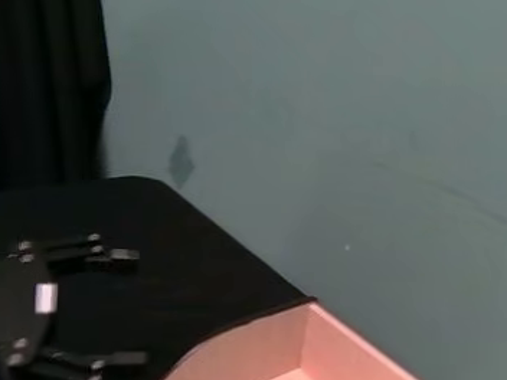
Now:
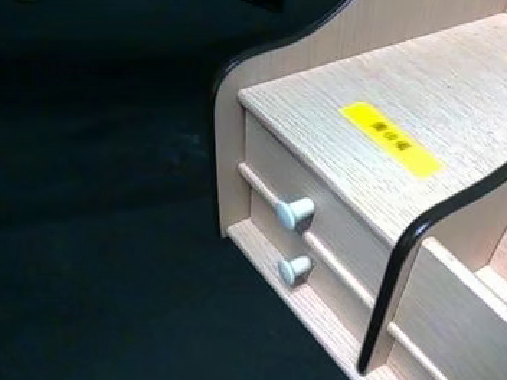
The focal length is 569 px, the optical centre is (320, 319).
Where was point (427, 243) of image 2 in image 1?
out of view
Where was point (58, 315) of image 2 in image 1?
out of view
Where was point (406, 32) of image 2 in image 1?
out of view
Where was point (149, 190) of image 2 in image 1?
out of view
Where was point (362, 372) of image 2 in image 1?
out of view
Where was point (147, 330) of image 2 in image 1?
out of view
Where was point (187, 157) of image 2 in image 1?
out of view
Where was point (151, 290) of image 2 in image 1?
out of view
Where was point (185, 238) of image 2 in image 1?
out of view
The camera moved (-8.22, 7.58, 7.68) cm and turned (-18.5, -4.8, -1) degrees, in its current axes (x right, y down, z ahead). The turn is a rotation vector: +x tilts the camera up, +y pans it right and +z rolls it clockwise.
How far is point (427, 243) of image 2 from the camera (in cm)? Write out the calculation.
Match in image 1: out of view, so can't triangulate
Depth: about 18.7 cm
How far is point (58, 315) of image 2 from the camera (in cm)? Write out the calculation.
Match in image 1: out of view, so can't triangulate
Depth: about 26.0 cm
